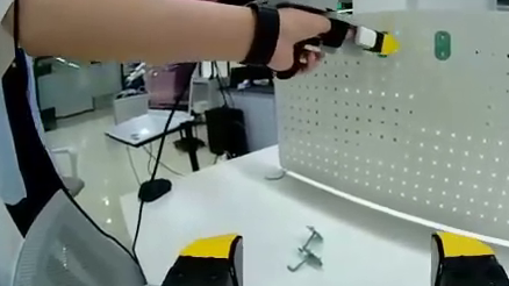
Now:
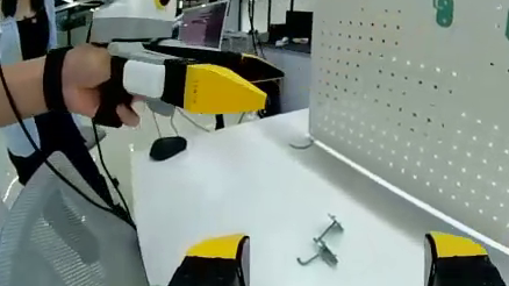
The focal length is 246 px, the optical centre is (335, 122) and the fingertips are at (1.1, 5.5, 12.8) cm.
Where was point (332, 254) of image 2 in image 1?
[317, 259]
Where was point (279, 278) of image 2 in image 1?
[271, 284]
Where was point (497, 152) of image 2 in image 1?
[459, 156]
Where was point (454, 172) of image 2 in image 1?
[423, 180]
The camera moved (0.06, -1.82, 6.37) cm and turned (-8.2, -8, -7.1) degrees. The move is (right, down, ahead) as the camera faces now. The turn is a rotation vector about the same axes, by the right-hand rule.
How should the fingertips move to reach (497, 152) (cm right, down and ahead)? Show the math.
Same point in image 1: (459, 156)
Lens distortion: too large to triangulate
Estimated depth ≈ 27.8 cm
Right of the camera ≈ 21.8 cm
Down from the camera ≈ 4.1 cm
Offset = (right, down, depth) - fingertips = (21.8, 4.1, 27.8) - (1.1, 5.5, 12.8) = (20.7, -1.4, 15.0) cm
Between the fingers? no
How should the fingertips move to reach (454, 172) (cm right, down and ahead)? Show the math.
Same point in image 1: (423, 180)
Lens distortion: too large to triangulate
Estimated depth ≈ 33.5 cm
Right of the camera ≈ 17.9 cm
Down from the camera ≈ 7.5 cm
Offset = (right, down, depth) - fingertips = (17.9, 7.5, 33.5) - (1.1, 5.5, 12.8) = (16.8, 2.0, 20.7) cm
Between the fingers? no
